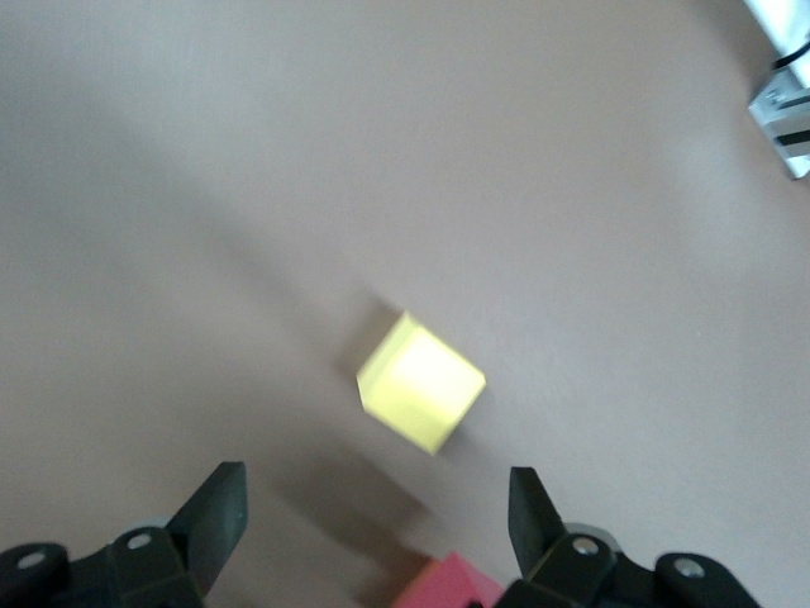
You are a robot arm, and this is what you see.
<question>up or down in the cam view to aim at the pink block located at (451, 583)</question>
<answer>down</answer>
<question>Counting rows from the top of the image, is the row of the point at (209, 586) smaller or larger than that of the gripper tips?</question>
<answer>larger</answer>
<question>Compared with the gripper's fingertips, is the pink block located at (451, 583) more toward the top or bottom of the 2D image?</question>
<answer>bottom</answer>
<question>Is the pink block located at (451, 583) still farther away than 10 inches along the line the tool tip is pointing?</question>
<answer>no</answer>
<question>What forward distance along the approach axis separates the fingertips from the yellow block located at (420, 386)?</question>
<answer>approximately 6 inches</answer>
